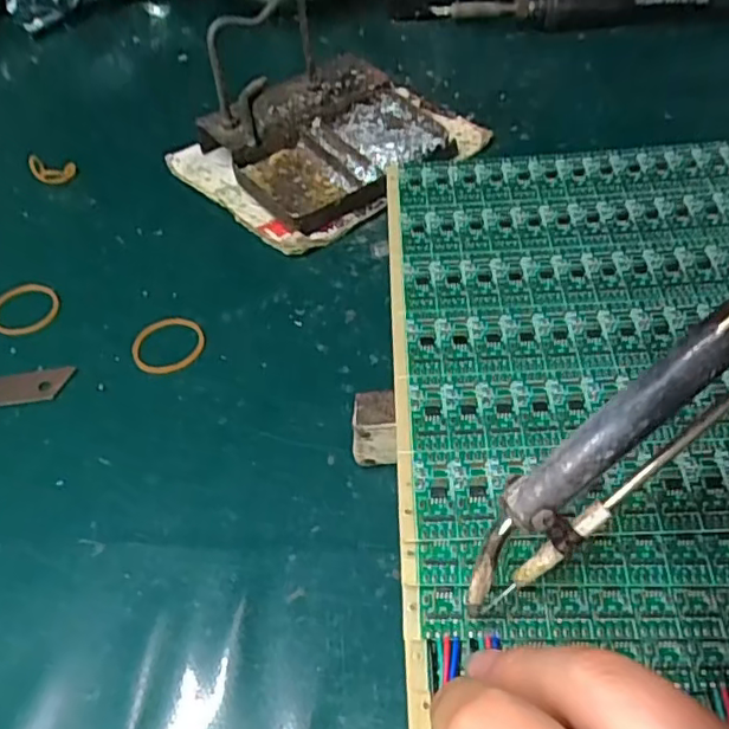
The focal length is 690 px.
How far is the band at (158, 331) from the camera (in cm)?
31.9
